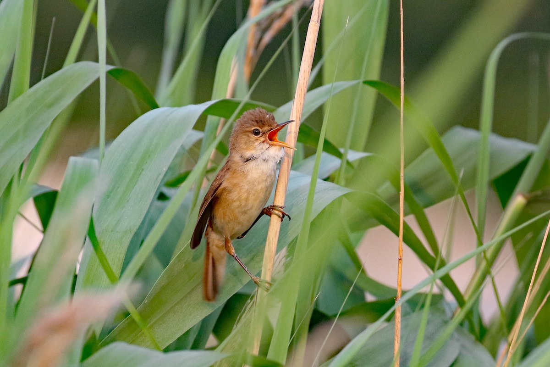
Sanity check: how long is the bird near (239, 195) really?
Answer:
5.0 in.
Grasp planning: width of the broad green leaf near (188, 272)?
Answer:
1.4 in.
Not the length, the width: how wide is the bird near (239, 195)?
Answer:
2.1 in.
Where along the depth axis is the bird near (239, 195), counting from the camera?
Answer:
19.6 in.
